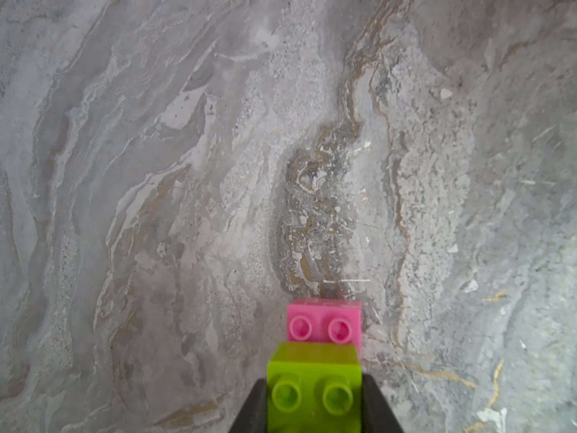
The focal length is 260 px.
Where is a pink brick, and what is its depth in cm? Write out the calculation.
Pixel: (321, 320)
Edges: (287, 324), (360, 328)
Size in the image = √((360 - 287)² + (328 - 324)²) = 73 px
Real size ≈ 2.9 cm
Depth = focal length × real size / size in the image = 260 × 2.9 / 73 = 10.3 cm
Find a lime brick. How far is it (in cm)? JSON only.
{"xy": [314, 372], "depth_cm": 8.4}
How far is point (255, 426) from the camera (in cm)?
7.1
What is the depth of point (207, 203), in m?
0.164
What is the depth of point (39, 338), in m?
0.190
